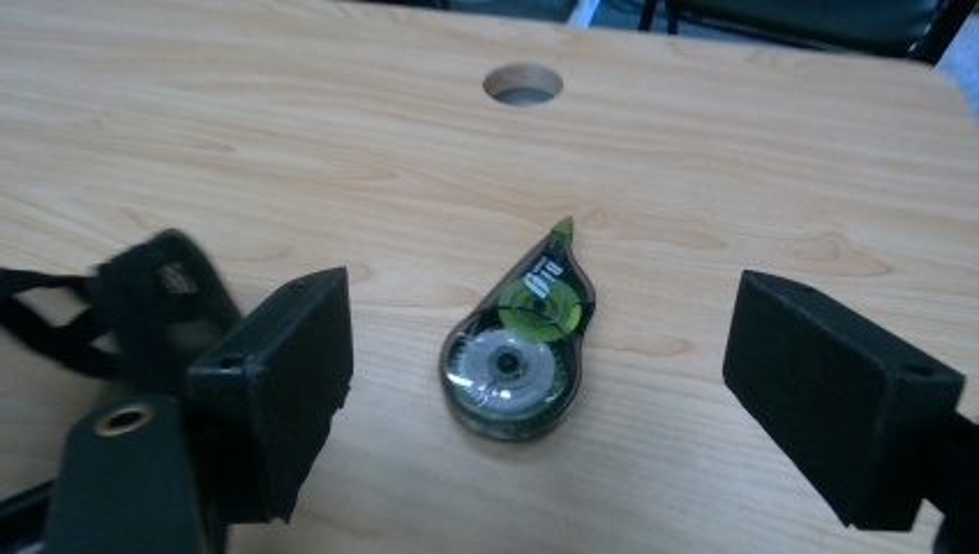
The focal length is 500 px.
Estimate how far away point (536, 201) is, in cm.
24.5
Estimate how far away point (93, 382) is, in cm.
19.0
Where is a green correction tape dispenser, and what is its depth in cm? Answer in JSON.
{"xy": [511, 352], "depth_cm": 17.6}
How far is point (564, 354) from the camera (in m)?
0.176
